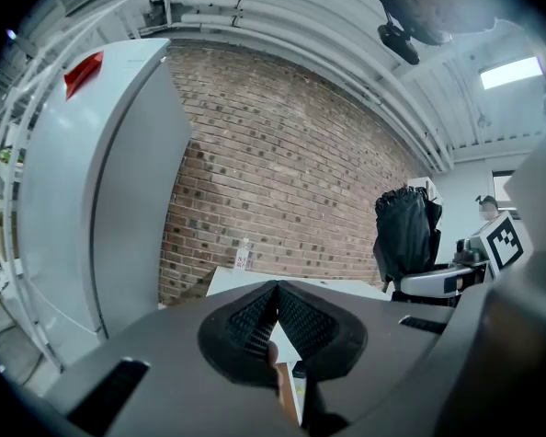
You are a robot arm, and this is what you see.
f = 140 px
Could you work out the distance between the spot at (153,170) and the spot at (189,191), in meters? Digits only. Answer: 0.309
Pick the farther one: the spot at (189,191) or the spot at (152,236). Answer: spot at (189,191)
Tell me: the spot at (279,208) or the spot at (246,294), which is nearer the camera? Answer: spot at (246,294)
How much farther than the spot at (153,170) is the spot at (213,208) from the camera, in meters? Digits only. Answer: 0.351
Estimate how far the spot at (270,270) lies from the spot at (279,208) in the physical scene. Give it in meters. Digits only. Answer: 0.415
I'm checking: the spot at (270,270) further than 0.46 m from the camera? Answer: Yes.
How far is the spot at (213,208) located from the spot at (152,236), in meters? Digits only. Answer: 0.356
